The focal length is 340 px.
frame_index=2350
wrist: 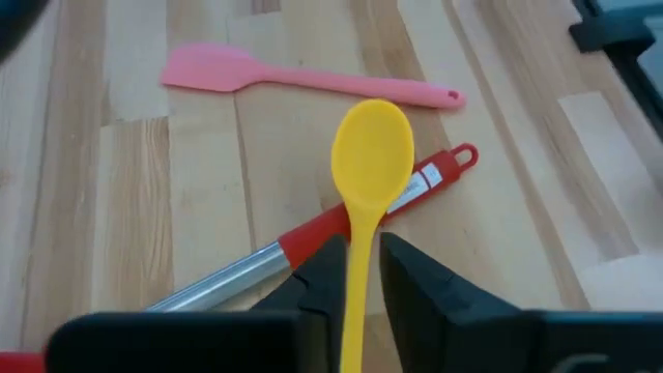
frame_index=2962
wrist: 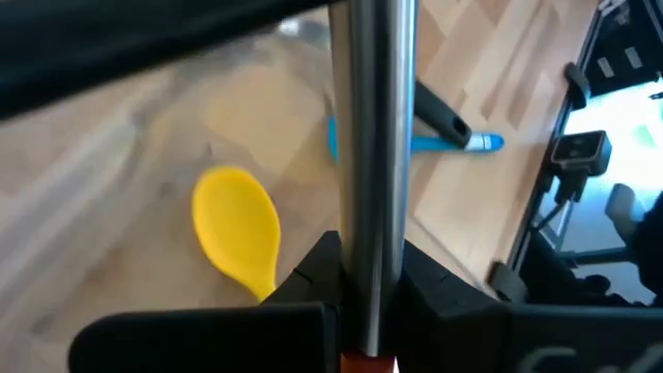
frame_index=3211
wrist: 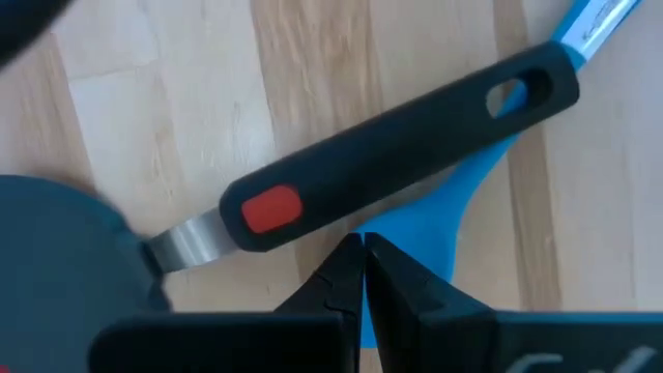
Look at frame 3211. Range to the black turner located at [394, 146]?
10.2cm
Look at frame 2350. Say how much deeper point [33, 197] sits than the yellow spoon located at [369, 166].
3.2cm
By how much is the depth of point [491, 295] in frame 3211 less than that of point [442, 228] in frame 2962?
14.9cm
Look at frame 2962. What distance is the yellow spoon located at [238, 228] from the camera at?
18.1cm
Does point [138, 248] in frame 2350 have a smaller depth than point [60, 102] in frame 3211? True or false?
False
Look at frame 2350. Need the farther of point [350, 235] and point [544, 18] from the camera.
Point [544, 18]
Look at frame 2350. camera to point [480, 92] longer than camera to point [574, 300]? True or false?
True
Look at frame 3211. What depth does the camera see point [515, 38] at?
12.1cm
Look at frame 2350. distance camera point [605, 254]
19.4cm
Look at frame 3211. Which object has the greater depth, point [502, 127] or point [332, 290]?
Point [502, 127]
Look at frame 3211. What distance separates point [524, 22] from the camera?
12.0cm
